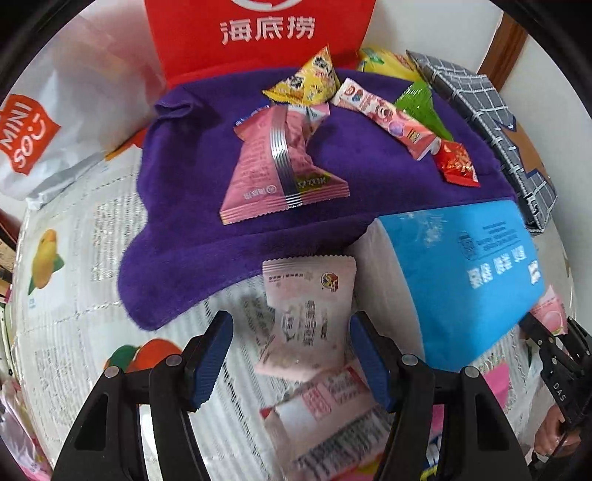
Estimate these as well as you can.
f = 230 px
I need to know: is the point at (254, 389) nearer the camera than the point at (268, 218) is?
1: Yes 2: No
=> 1
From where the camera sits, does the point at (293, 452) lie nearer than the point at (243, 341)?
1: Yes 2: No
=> 1
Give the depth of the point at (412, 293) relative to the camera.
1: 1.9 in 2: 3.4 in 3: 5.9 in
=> 2
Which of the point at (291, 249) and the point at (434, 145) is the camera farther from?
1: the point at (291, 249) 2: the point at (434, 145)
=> 2
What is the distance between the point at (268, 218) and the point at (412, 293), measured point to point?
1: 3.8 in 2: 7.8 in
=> 1
